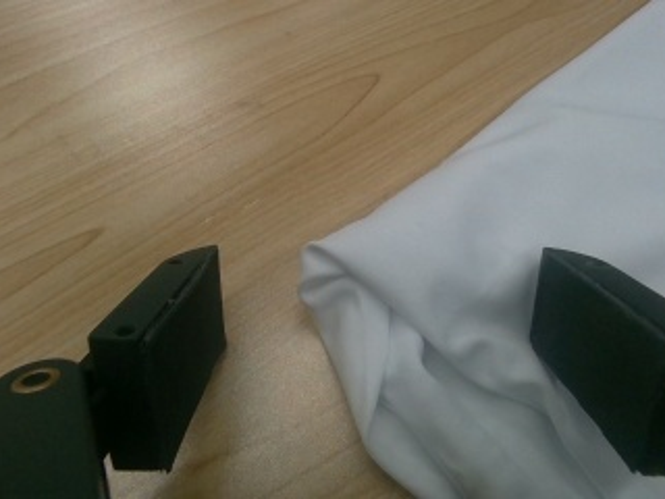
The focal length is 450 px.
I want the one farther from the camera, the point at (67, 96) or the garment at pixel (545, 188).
The point at (67, 96).
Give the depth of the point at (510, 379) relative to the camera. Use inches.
3.3 inches.
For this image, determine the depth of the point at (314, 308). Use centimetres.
10.6 centimetres.
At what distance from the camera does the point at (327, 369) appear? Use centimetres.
10.1 centimetres.
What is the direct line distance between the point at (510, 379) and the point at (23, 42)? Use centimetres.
18.3 centimetres.
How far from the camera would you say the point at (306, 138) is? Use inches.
5.4 inches.
